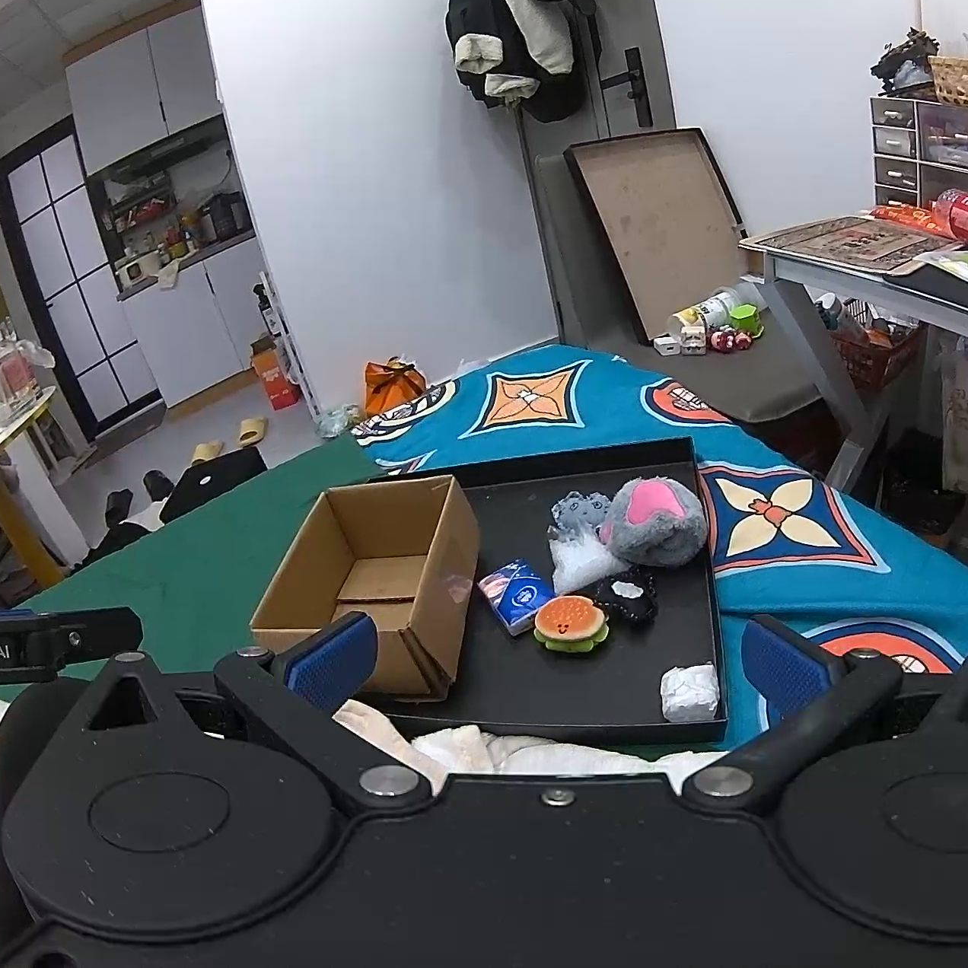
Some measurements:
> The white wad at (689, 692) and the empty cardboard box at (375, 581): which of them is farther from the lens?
The farther one is the empty cardboard box.
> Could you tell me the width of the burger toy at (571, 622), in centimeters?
6.0 cm wide.
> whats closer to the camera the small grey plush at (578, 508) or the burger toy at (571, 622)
The burger toy, by the look of it.
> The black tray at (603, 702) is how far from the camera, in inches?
16.1 in from the camera.
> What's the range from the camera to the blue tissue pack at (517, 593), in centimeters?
The depth is 48.9 cm.
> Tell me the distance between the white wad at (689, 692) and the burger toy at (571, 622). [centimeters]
Just about 11.4 cm.
